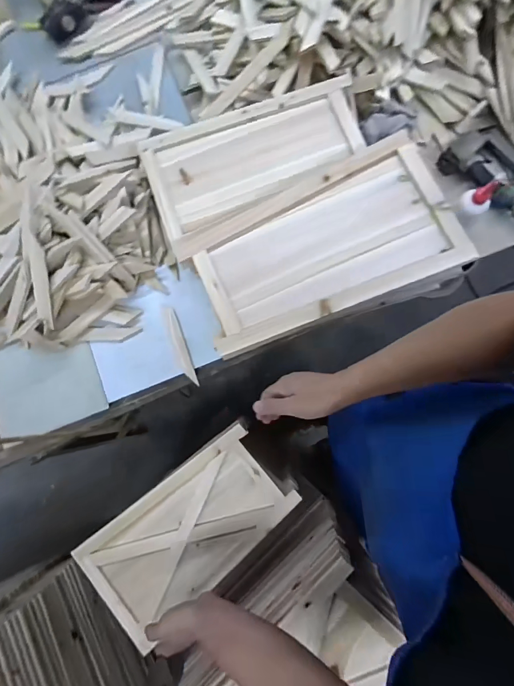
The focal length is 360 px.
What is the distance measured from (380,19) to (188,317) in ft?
2.333

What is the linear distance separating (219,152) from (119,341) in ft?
1.479

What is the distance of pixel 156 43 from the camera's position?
2.819 feet

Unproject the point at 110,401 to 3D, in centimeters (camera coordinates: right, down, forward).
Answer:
(-32.2, 12.7, 78.5)

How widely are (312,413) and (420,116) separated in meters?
0.731

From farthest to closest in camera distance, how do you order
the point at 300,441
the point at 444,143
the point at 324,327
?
1. the point at 300,441
2. the point at 324,327
3. the point at 444,143

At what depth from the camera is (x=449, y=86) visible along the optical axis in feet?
2.538

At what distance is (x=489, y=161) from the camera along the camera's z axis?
2.523 ft

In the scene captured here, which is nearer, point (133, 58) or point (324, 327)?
point (133, 58)

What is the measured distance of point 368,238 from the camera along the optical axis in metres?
0.599

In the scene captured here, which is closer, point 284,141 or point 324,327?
point 284,141

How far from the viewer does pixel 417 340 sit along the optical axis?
0.423m

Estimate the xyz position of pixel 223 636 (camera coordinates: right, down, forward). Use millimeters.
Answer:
(-47, 406, 494)

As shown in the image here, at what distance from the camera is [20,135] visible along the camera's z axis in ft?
2.484

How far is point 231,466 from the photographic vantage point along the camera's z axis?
30.21 inches

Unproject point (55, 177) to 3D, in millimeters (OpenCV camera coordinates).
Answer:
(-401, -329, 710)

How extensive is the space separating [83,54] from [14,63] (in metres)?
0.165

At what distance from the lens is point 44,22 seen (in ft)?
2.728

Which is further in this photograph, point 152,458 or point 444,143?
point 152,458

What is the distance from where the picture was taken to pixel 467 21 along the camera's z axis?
70.7 centimetres

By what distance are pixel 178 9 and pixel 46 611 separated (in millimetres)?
1572

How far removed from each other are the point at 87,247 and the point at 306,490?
79.1cm

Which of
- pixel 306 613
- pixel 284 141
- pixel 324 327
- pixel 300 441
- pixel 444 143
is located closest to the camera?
pixel 306 613
